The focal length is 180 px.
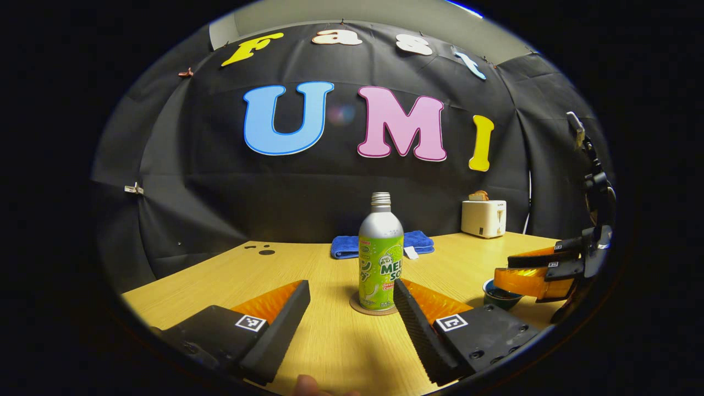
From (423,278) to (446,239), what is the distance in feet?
1.203

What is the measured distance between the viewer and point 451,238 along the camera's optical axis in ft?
1.970

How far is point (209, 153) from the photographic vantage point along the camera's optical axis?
0.421 m

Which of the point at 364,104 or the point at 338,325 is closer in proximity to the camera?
the point at 338,325

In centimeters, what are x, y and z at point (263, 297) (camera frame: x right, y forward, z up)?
(-6.0, 9.1, -7.4)

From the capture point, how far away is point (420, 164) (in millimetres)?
564

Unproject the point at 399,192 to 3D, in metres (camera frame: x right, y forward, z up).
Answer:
(0.161, 0.574, 0.033)

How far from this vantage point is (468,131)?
575 millimetres

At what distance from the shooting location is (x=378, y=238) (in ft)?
0.625

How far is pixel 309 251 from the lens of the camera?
488 mm

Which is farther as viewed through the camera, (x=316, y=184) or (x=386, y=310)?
(x=316, y=184)

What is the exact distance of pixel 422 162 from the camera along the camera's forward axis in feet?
1.849

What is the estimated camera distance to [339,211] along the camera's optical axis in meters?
0.551

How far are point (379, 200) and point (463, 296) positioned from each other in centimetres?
22.9

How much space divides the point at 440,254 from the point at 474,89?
0.872 m

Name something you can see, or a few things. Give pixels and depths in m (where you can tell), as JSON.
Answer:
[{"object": "round coaster", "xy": [374, 312], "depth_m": 0.190}, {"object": "wooden tabletop", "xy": [330, 340]}]

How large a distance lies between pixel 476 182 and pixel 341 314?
0.765 m

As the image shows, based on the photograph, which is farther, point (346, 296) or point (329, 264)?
point (329, 264)
